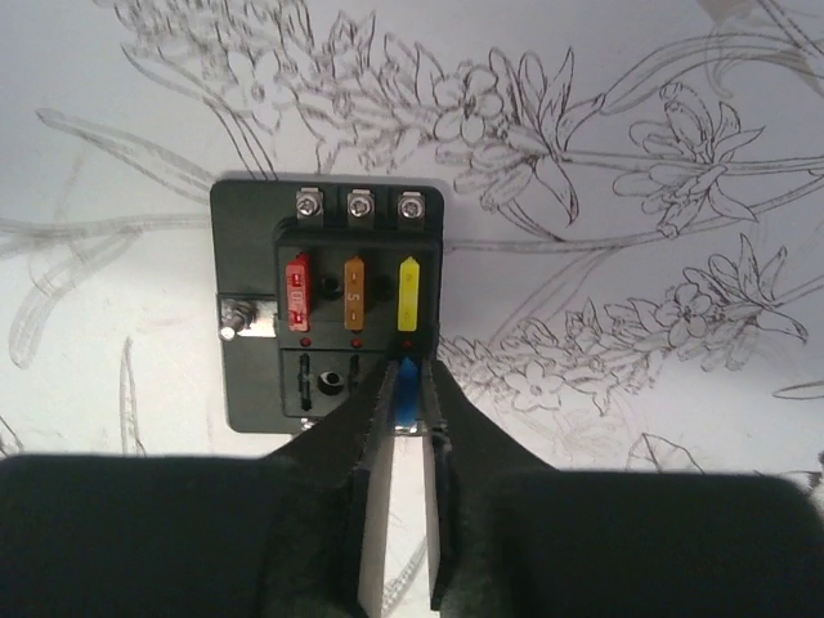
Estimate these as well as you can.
Question: Sideways adjustment for the fuse box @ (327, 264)? Give it in inches.
Answer: The lateral shift required before the jaws line up with the fuse box is 0.8 in left.

Question: Along the approach vector, what's the offset from the TCP to the fuse box? Give it in inches.
Answer: Depth-wise, along the approach, the fuse box lies in front of the fingers by 1.0 in.

